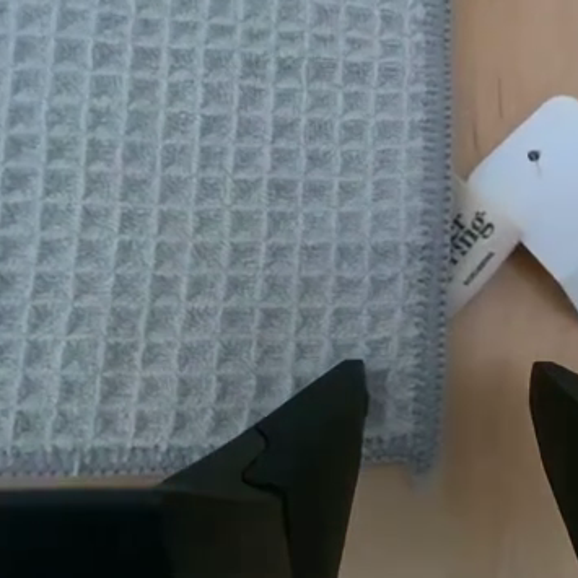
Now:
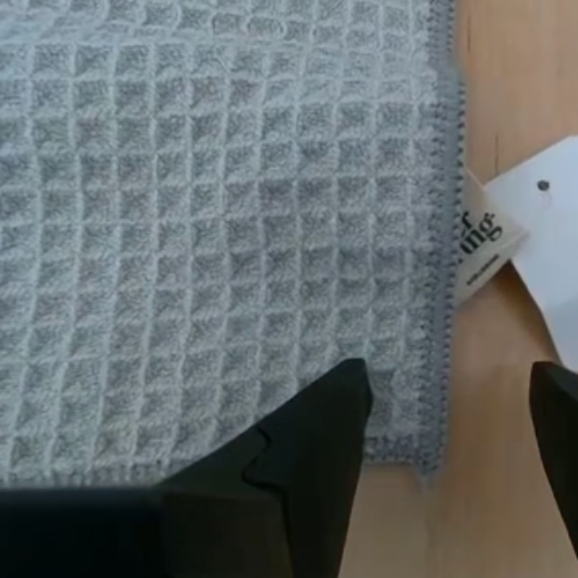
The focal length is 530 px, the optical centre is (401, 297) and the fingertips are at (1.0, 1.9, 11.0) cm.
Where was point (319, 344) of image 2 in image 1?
[314, 343]
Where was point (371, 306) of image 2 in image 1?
[365, 306]
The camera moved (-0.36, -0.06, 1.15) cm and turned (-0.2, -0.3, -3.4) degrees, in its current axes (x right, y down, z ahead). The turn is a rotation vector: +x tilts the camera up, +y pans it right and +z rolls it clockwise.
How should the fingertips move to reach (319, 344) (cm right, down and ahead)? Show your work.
In image 1: (314, 343)
Lens distortion: small
Without the rotation = (314, 343) rotated by (0.2, 0.3, 3.4) degrees = (314, 336)
Disparity in y = 336 - 344 = -8 px, too small to triangulate
Depth by eye: about 11.0 cm
Right of the camera = (x - centre x) * depth / focal length = (319 - 401) * 11.0 / 530 = -1.7 cm
Down from the camera = (y - centre y) * depth / focal length = (344 - 297) * 11.0 / 530 = 1.0 cm
Offset = (right, down, depth) - fingertips = (-1.7, 1.0, 11.0) - (1.0, 1.9, 11.0) = (-2.7, -0.9, 0.0) cm
If I closed now, would that point be between the fingertips? maybe
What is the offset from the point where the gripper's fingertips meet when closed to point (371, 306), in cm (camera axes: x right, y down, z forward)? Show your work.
In image 1: (365, 306)
Lens distortion: small
Without the rotation = (365, 306) rotated by (0.2, 0.3, 3.4) degrees = (367, 302)
Disparity in x = 367 - 371 = -4 px, too small to triangulate
Depth by eye: about 11.1 cm
Right of the camera = (x - centre x) * depth / focal length = (371 - 401) * 11.1 / 530 = -0.6 cm
Down from the camera = (y - centre y) * depth / focal length = (306 - 297) * 11.1 / 530 = 0.2 cm
Offset = (right, down, depth) - fingertips = (-0.6, 0.2, 11.1) - (1.0, 1.9, 11.0) = (-1.6, -1.7, 0.1) cm
If I closed now, would that point be between the fingertips? maybe
